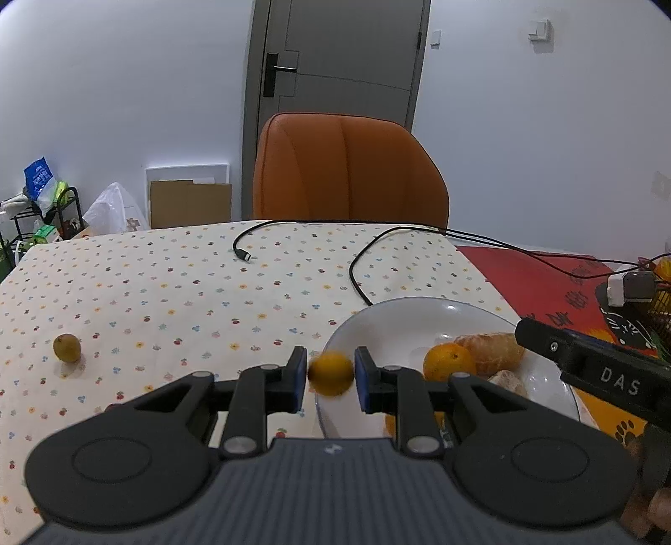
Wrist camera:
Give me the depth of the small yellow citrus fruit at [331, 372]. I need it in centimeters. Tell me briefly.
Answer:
Roughly 13.1 cm.
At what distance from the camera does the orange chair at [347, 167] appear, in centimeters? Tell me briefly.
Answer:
Somewhere near 62.8 cm.
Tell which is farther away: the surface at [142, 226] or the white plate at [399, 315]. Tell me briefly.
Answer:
The farther one is the surface at [142, 226].
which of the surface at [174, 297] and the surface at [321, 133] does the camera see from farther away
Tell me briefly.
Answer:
The surface at [321, 133] is the farther one.
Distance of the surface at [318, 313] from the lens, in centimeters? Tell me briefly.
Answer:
That's 29.9 cm.
